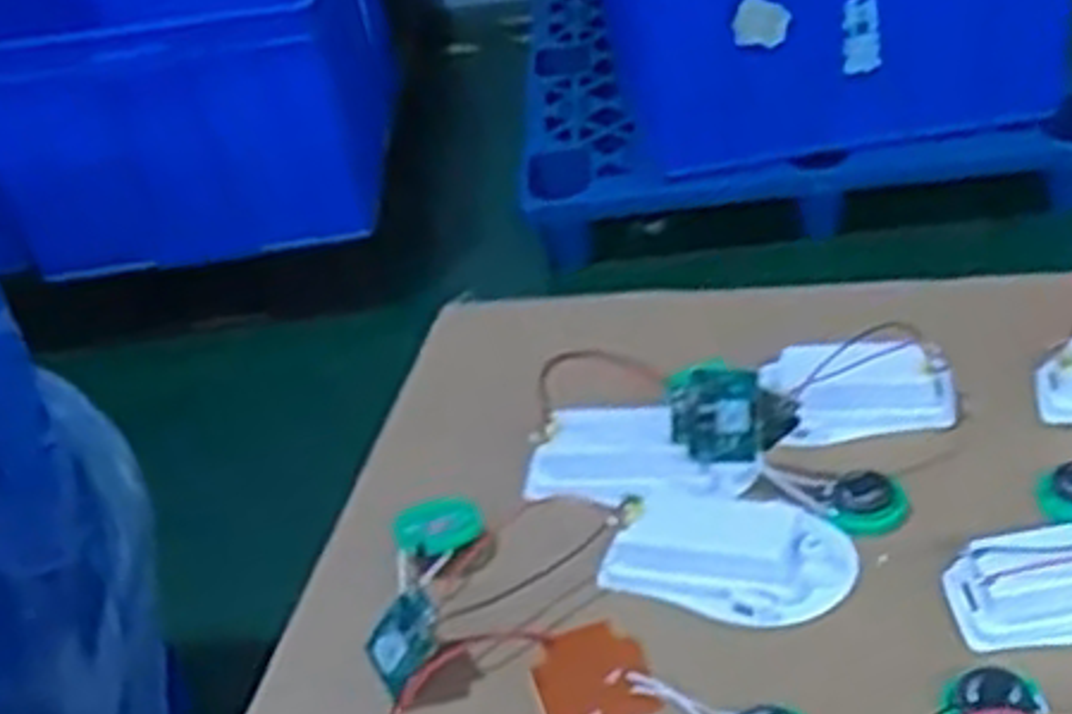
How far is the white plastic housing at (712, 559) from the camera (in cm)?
43.8
